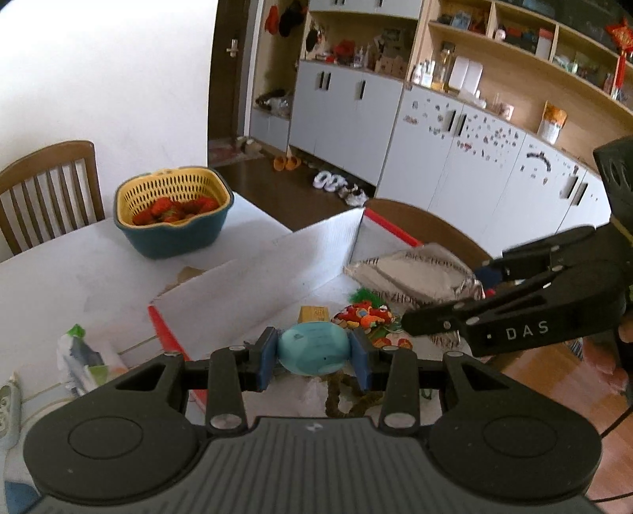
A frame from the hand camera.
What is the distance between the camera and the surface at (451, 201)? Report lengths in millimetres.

Measured from the camera, the surface at (451, 201) is 1727 millimetres away.

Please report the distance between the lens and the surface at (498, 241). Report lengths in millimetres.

From where the picture was taken, the surface at (498, 241) is about 1583 millimetres away.

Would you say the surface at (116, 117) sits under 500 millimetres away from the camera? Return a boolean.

False

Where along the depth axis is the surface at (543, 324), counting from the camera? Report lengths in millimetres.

In this image, the depth of the surface at (543, 324) is roughly 93 millimetres.

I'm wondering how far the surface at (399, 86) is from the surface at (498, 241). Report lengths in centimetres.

Between the surface at (498, 241) and the surface at (399, 86), the distance is 118.0 centimetres.

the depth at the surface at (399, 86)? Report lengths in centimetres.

From the lens, the surface at (399, 86) is about 163.9 centimetres away.

